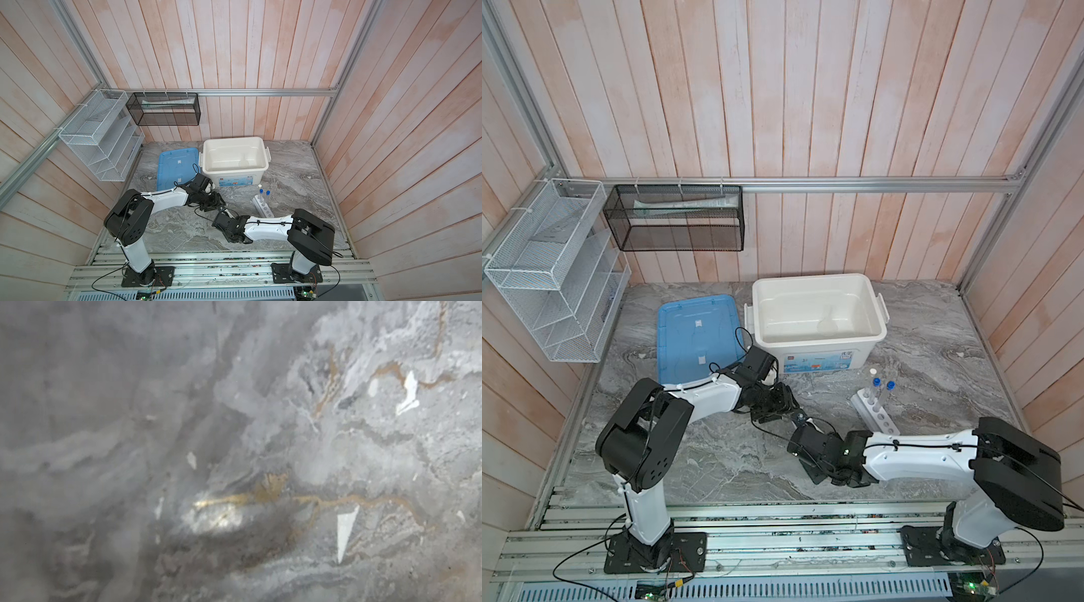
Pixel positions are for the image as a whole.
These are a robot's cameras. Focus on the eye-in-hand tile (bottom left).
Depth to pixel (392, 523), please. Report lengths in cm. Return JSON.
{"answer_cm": 12.8}
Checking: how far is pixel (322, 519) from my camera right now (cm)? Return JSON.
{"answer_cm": 10.8}
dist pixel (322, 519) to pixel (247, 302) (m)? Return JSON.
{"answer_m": 0.064}
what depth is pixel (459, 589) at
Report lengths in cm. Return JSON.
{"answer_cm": 17.9}
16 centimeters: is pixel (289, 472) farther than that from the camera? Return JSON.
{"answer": false}
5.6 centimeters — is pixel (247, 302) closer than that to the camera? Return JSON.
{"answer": false}
